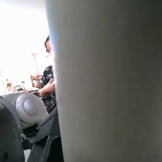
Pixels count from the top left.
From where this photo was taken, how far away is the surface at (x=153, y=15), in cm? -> 4.6 centimetres.
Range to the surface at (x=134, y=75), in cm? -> 4.9 centimetres.
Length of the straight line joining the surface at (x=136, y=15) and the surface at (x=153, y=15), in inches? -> 0.2 inches.
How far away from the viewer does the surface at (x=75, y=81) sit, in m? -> 0.055 metres.
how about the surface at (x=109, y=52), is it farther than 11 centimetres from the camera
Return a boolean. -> False
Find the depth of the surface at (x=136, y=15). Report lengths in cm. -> 4.7 centimetres.
